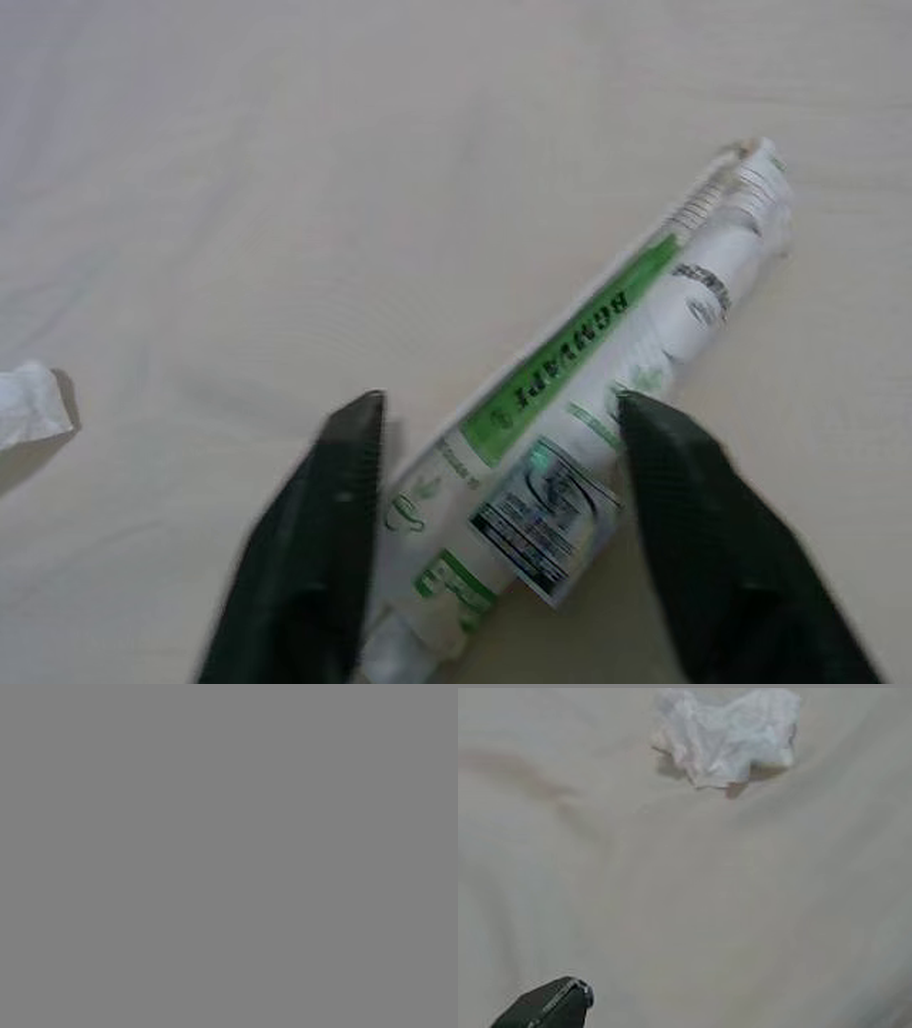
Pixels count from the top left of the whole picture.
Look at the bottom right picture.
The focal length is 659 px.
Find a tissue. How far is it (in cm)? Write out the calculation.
Position in the image: (726, 735)
Opposite edges: (654, 736), (793, 738)
Apparent size = √((793 - 654)² + (738 - 736)²) = 139 px
Real size ≈ 7.2 cm
Depth = focal length · real size / apparent size = 659 · 7.2 / 139 = 34.1 cm
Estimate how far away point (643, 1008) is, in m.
0.263
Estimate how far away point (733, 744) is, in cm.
32.3
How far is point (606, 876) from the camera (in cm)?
30.4
